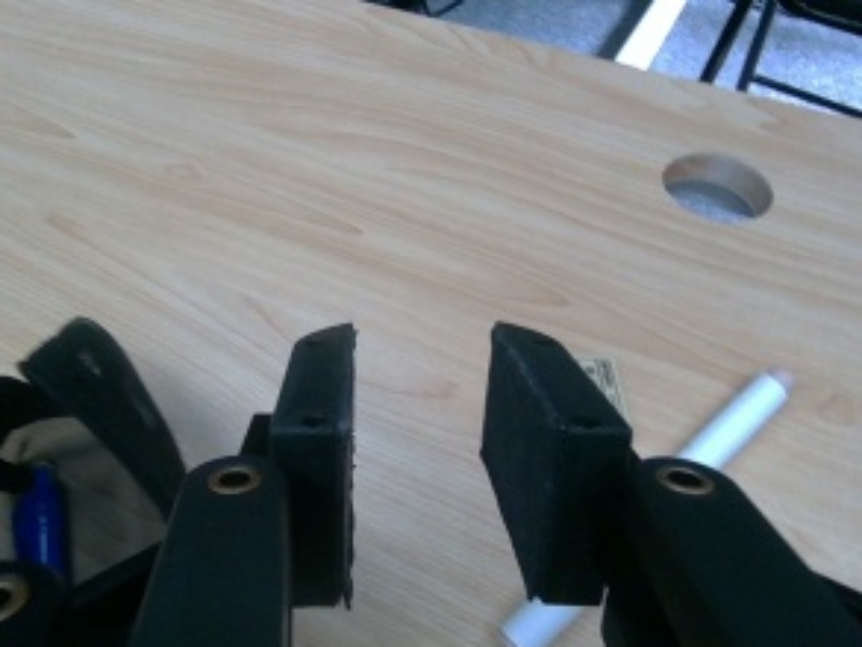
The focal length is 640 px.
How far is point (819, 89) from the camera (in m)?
1.320
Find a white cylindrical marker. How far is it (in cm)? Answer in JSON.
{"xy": [736, 422], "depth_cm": 22.2}
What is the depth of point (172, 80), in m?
0.377
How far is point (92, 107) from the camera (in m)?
0.365
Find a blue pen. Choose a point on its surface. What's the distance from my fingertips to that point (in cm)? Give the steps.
Where the fingertips would meet: at (408, 389), depth ≈ 11.2 cm
Blue pen: at (39, 533), depth ≈ 21.0 cm
Forward = object depth - fingertip depth = 21.0 - 11.2 = 9.8 cm
Right of the fingertips ≈ -11.4 cm
Down from the fingertips ≈ 5.3 cm
Total distance = √(forward² + right² + down²) = √(9.8² + (-11.4)² + 5.3²) = 15.9 cm
